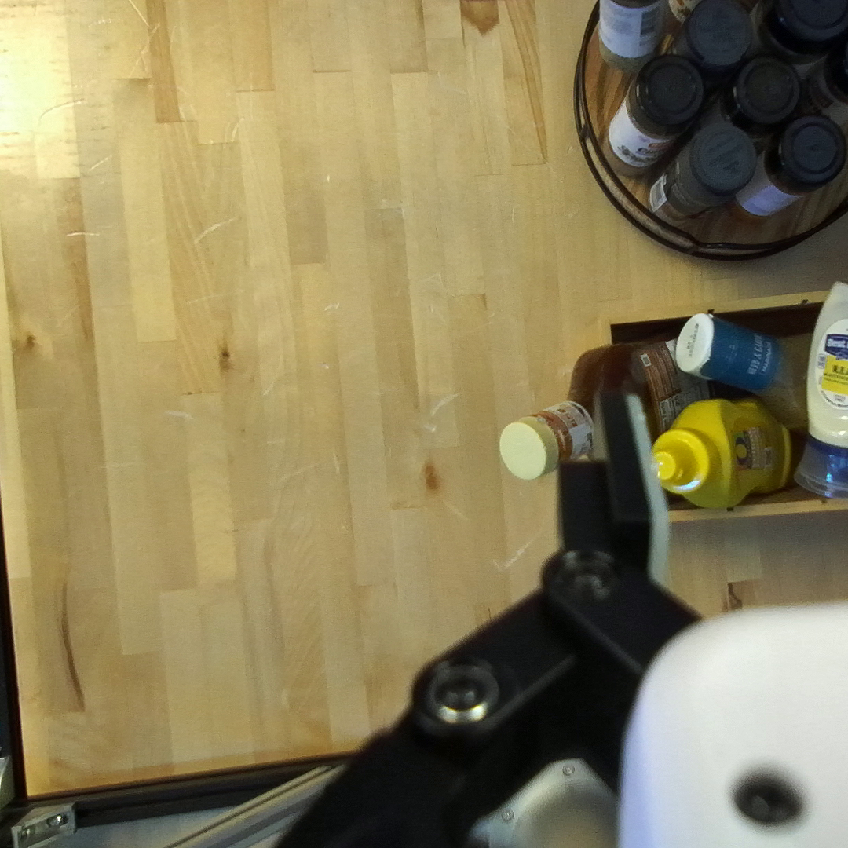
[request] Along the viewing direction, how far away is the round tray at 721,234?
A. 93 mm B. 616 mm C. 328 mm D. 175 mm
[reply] B
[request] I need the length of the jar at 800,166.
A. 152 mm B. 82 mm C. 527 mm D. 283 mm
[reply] B
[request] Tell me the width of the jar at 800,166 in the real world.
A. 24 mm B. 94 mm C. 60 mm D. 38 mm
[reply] D
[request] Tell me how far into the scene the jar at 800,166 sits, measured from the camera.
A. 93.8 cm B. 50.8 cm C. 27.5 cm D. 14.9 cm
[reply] B
